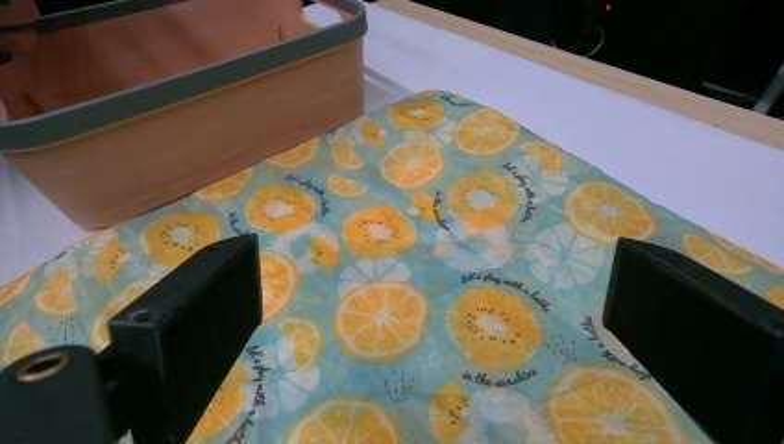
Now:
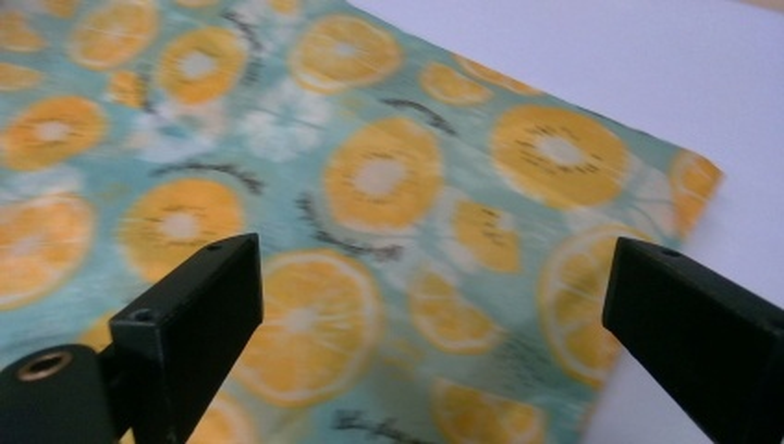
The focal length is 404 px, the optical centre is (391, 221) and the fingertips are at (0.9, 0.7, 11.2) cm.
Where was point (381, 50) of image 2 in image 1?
[641, 216]
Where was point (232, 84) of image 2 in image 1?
[511, 218]
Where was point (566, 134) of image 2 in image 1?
out of view
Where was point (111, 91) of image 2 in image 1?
[414, 207]
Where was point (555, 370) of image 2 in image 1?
out of view
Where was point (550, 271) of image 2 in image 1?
out of view
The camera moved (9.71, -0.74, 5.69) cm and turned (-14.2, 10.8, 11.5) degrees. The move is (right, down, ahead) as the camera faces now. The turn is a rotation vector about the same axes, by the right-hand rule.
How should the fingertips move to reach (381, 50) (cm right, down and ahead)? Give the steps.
In image 1: (641, 216)
Lens distortion: small
Corrected for the turn = (641, 216) rotated by (14.2, -10.8, -11.5) degrees = (539, 78)
Parallax in x = 539 - 381 = 158 px
Pixels from centre = 539 - 391 = 148 px
Depth = (focal length * move right - pixels from centre * move ahead) / parallax = (404 * 9.71 - 148 * 5.69) / 158 = (3922.84 - 842.12) / 158 = 3080.72 / 158 = 19.5 cm
Right of the camera = (x - centre x) * depth / focal length = (381 - 391) * 19.5 / 404 = -0.5 cm
Down from the camera = (y - centre y) * depth / focal length = (50 - 221) * 19.5 / 404 = -8.3 cm
From the fingertips = (right, down, depth) - fingertips = (-0.5, -8.3, 19.5) - (0.9, 0.7, 11.2) = (-1.4, -9.0, 8.3) cm
Would closing now pinch that exact spot? no
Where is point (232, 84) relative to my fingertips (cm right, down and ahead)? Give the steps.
In image 1: (511, 218)
Lens distortion: small
Corrected for the turn = (511, 218) rotated by (14.2, -10.8, -11.5) degrees = (422, 101)
Parallax in x = 422 - 232 = 190 px
Pixels from centre = 422 - 391 = 31 px
Depth = (focal length * move right - pixels from centre * move ahead) / parallax = (404 * 9.71 - 31 * 5.69) / 190 = (3922.84 - 176.39) / 190 = 3746.45 / 190 = 19.7 cm
Right of the camera = (x - centre x) * depth / focal length = (232 - 391) * 19.7 / 404 = -7.8 cm
Down from the camera = (y - centre y) * depth / focal length = (84 - 221) * 19.7 / 404 = -6.7 cm
From the fingertips = (right, down, depth) - fingertips = (-7.8, -6.7, 19.7) - (0.9, 0.7, 11.2) = (-8.7, -7.4, 8.5) cm
Would closing now pinch that exact spot? no
